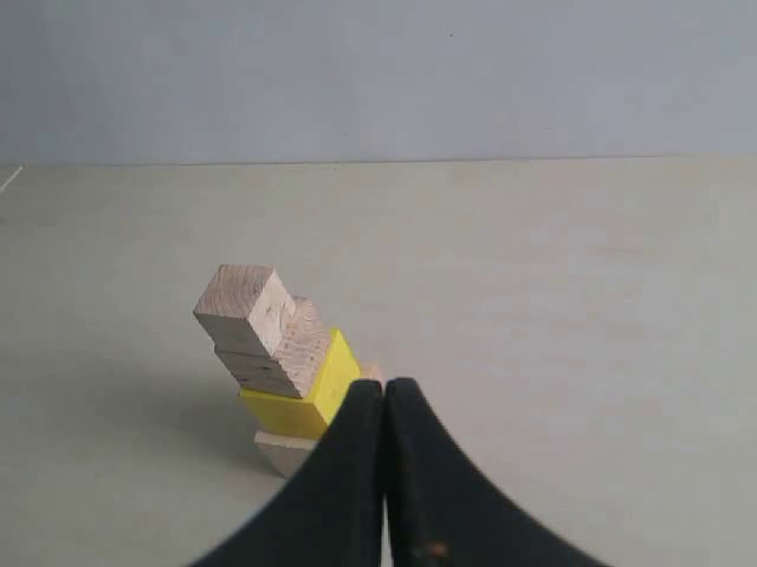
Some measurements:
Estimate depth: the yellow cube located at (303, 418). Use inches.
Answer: 15.9 in
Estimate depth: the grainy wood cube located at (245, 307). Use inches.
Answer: 13.0 in
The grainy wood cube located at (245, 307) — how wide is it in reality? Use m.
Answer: 0.053 m
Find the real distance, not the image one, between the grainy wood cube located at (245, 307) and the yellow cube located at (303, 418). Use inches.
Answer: 4.5 in
